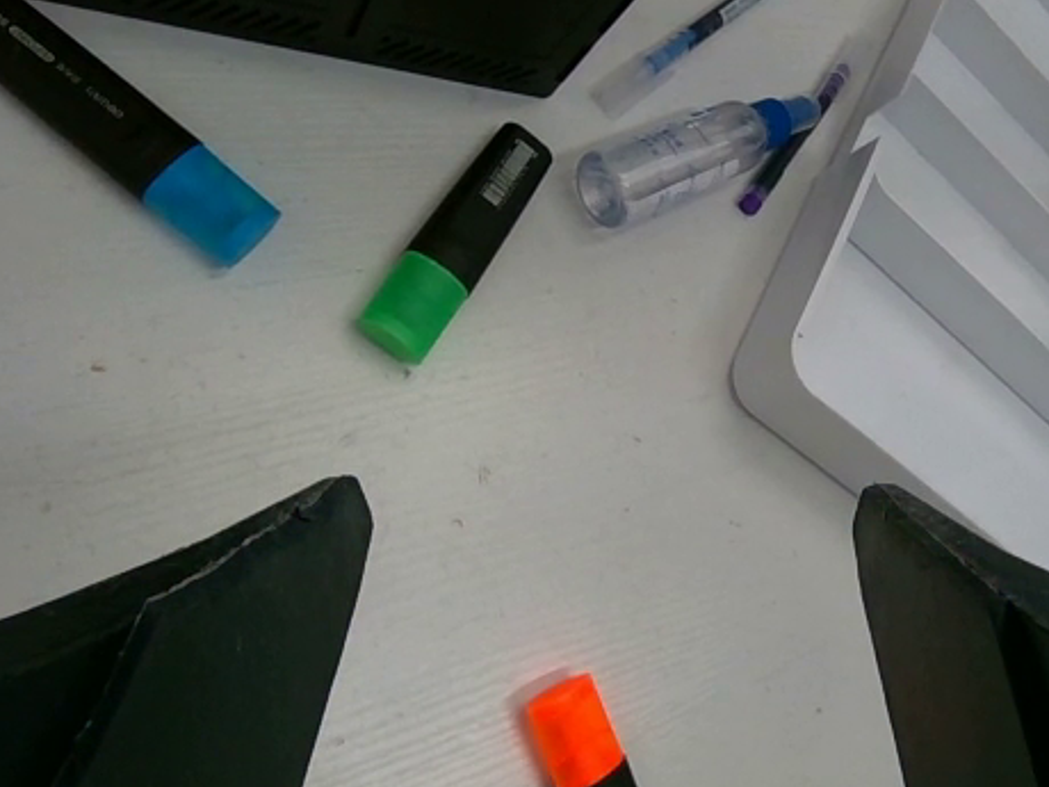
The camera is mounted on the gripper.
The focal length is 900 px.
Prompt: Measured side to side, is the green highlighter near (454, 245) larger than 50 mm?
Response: No

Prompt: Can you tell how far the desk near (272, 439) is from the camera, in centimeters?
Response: 29.0 cm.

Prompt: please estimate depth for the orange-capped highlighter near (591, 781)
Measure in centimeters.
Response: Looks like 30.5 cm.

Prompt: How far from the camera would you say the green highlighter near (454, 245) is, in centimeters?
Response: Looks like 31.9 cm.

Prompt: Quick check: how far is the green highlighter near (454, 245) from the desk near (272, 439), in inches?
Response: About 3.6 in.

